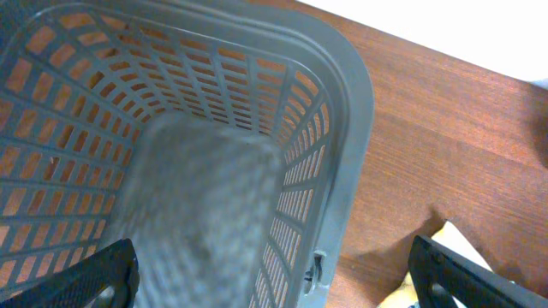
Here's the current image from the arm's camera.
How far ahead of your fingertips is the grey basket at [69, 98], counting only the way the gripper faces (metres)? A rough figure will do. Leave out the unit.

0.22

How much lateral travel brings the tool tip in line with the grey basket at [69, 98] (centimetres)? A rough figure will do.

left by 22

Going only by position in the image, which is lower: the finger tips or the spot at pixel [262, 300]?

the spot at pixel [262, 300]

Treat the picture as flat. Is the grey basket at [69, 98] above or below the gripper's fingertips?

above

